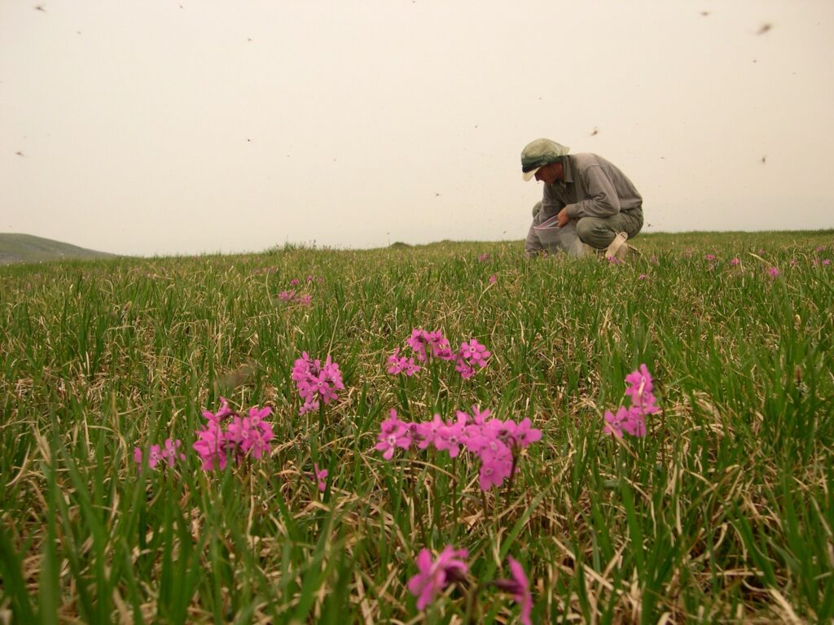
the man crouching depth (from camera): 4.37 m
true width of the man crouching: 0.79 m
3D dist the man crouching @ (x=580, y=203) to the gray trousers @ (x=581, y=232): 0.19 m
